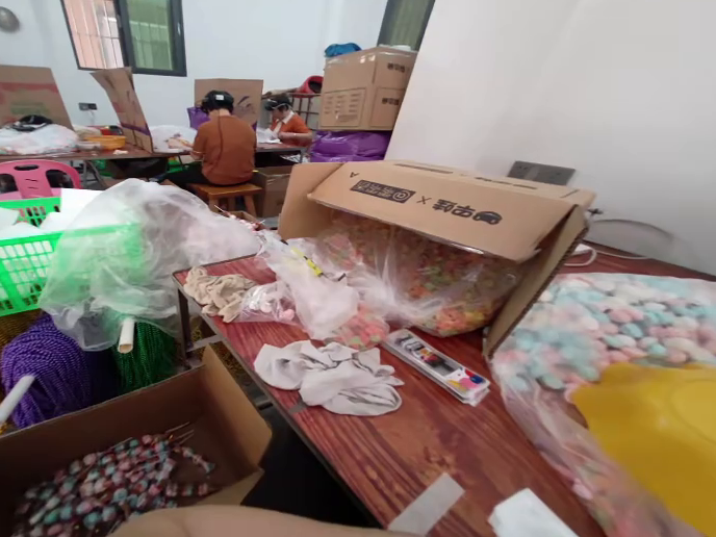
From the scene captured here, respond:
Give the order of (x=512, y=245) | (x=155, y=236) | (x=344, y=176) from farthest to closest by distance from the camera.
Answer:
(x=155, y=236) → (x=344, y=176) → (x=512, y=245)

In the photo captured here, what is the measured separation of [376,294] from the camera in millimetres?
633

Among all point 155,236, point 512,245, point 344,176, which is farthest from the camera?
point 155,236

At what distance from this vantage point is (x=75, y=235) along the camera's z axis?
2.079 feet

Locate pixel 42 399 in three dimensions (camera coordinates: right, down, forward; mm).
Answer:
(-729, 422, 632)

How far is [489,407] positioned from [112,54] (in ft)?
15.05

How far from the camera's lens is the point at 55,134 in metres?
1.48

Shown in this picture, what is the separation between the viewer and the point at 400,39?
368.4 centimetres

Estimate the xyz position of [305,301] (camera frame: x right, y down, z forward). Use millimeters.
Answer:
(-82, 70, 524)

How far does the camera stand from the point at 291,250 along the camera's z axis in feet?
1.85

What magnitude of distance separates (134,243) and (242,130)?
1.37 meters

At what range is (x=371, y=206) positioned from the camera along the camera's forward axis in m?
0.62

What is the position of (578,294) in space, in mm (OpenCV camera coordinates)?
(347, 52, 679)

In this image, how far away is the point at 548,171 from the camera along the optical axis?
129.4cm

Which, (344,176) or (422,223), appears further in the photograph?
(344,176)

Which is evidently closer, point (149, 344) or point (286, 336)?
point (286, 336)

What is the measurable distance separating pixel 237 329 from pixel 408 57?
1.48 meters

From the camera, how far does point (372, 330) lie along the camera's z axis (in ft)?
1.93

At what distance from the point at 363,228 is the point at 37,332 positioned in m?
0.86

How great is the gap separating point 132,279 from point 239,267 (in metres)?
0.36

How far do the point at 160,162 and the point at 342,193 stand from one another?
279.0 cm

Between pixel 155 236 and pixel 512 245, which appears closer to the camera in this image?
pixel 512 245

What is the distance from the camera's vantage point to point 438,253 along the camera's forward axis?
0.78 m
